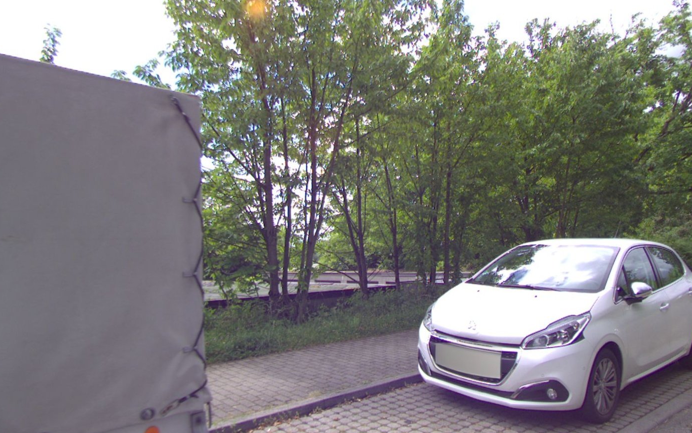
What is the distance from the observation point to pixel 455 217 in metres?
11.8

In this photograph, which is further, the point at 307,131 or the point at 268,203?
the point at 268,203

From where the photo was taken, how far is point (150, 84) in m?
1.98

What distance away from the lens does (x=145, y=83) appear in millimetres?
1981

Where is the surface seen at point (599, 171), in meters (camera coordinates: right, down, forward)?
(6.68, -1.12, 13.28)

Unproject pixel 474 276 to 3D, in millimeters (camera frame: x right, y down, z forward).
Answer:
(1411, 636, 5461)

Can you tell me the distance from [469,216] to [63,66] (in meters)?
13.0

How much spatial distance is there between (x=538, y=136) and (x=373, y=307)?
674 centimetres

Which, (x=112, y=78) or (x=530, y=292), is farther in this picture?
(x=530, y=292)

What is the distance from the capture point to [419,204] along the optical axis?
433 inches

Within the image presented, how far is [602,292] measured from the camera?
14.0 feet

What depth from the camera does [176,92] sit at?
2064 millimetres

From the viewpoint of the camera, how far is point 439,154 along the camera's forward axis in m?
11.4

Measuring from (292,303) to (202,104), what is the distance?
689cm

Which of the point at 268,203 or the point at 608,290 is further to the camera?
the point at 268,203

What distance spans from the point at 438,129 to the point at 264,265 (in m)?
4.47

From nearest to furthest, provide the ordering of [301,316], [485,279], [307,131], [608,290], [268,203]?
[608,290]
[485,279]
[307,131]
[268,203]
[301,316]

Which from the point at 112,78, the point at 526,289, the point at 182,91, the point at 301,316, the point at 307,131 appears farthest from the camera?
the point at 301,316

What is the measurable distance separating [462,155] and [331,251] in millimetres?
3696

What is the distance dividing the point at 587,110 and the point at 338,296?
764cm

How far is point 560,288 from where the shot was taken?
4.43 metres

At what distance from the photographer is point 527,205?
48.3ft

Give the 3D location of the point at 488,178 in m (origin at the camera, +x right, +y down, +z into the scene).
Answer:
(3.45, -0.87, 12.13)
